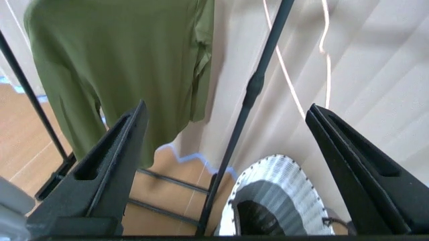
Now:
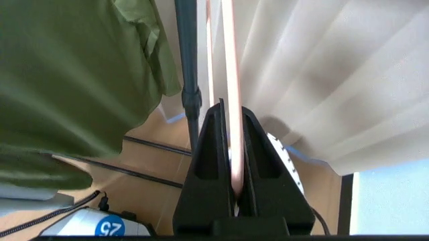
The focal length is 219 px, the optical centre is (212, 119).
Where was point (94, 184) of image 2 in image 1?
hidden
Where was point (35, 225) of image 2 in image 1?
out of view
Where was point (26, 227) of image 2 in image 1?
out of view
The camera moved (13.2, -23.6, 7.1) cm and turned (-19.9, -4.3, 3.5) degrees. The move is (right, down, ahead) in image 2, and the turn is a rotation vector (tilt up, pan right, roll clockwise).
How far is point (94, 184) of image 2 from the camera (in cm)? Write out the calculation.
In image 1: hidden, so can't triangulate
Estimated depth ≈ 101.9 cm
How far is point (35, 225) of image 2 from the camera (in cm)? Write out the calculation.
In image 1: out of view, so can't triangulate
Estimated depth ≈ 93.4 cm
